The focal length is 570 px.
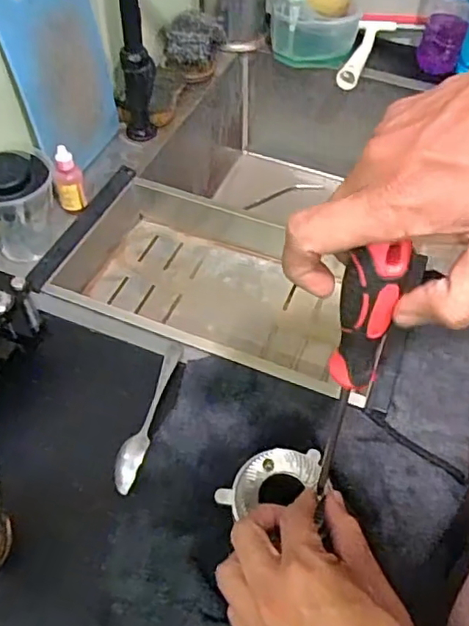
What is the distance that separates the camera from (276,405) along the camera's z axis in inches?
20.14

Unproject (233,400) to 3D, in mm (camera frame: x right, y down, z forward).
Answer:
(0, 77, 516)

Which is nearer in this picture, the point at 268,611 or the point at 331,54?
the point at 268,611

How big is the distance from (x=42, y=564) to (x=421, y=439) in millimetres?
321

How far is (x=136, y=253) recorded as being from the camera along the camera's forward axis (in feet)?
2.247

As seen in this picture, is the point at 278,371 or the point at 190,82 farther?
the point at 190,82

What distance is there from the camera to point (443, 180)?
0.733 feet

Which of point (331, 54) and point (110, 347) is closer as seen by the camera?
point (110, 347)

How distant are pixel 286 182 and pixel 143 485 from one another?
0.698 m

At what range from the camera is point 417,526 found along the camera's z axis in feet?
1.484

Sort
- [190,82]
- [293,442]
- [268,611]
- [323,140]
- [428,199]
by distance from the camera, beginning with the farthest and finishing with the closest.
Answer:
[323,140] > [190,82] > [293,442] > [268,611] > [428,199]

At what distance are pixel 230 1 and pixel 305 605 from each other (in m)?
0.816

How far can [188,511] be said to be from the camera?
45.2 centimetres

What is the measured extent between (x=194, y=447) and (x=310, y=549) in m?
0.177

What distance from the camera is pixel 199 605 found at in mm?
414

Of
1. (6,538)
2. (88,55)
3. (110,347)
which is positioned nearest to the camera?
(6,538)

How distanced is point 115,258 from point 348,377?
44.1 cm

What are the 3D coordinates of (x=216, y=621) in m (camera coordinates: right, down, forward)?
(-0.012, 0.212, 0.407)

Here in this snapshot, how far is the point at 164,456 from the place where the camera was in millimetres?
483

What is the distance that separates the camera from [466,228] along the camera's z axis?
0.747 feet

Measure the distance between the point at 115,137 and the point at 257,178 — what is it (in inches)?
14.26

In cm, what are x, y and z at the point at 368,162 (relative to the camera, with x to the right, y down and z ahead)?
(5.8, -6.6, 24.4)

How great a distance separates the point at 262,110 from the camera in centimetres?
96.9
